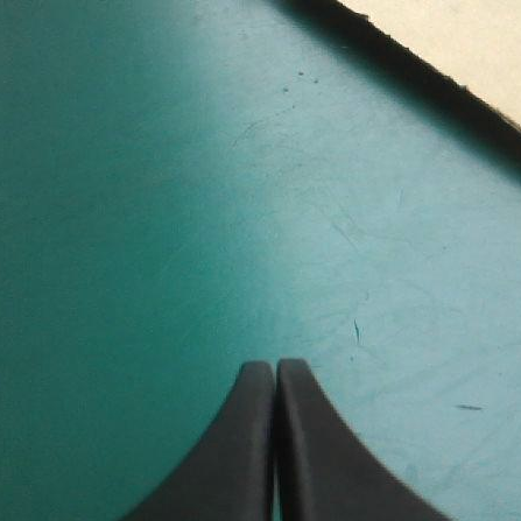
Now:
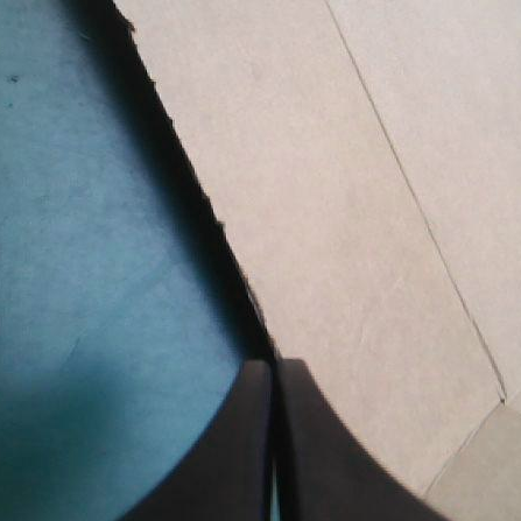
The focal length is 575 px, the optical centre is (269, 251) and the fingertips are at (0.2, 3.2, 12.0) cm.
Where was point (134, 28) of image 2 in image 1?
[367, 15]
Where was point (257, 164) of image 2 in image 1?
[477, 52]
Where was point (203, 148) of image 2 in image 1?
[434, 55]
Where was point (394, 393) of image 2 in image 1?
out of view
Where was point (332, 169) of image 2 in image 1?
out of view
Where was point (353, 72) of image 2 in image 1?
out of view
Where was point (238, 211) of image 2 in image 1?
[474, 77]
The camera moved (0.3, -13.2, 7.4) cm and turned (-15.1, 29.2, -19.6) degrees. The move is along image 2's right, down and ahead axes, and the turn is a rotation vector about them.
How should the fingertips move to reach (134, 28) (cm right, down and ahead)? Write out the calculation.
In image 1: (367, 15)
Lens distortion: small
Without the rotation = (367, 15) rotated by (15.1, -29.2, 19.6) degrees = (181, -188)
Shift in y = -188 − 28 = -216 px
Pixels from centre = -188 − 251 = -439 px
Depth = (focal length × move down − pixels from centre × move ahead) ÷ shift = (575 × (-13.2) − (-439) × 7.4) ÷ (-216) = (-7590 − (-3248.6)) ÷ (-216) = -4341.4 ÷ (-216) = 20.1 cm
Right of the camera = (x − centre x) × depth ÷ focal length = (134 − 269) × 20.1 ÷ 575 = -4.7 cm
Down from the camera = (y − centre y) × depth ÷ focal length = (28 − 251) × 20.1 ÷ 575 = -7.8 cm
From the fingertips = (right, down, depth) − fingertips = (-4.7, -7.8, 20.1) − (0.2, 3.2, 12.0) = (-4.9, -11.0, 8.1) cm
Would the fingertips close on that exact spot? no
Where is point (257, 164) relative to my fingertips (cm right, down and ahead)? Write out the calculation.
In image 1: (477, 52)
Lens distortion: small
Without the rotation = (477, 52) rotated by (15.1, -29.2, 19.6) degrees = (268, -75)
Shift in y = -75 − 164 = -239 px
Pixels from centre = -75 − 251 = -326 px
Depth = (focal length × move down − pixels from centre × move ahead) ÷ shift = (575 × (-13.2) − (-326) × 7.4) ÷ (-239) = (-7590 − (-2412.4)) ÷ (-239) = -5177.6 ÷ (-239) = 21.7 cm
Right of the camera = (x − centre x) × depth ÷ focal length = (257 − 269) × 21.7 ÷ 575 = -0.5 cm
Down from the camera = (y − centre y) × depth ÷ focal length = (164 − 251) × 21.7 ÷ 575 = -3.3 cm
From the fingertips = (right, down, depth) − fingertips = (-0.5, -3.3, 21.7) − (0.2, 3.2, 12.0) = (-0.7, -6.5, 9.7) cm
Would the fingertips close on that exact spot? no
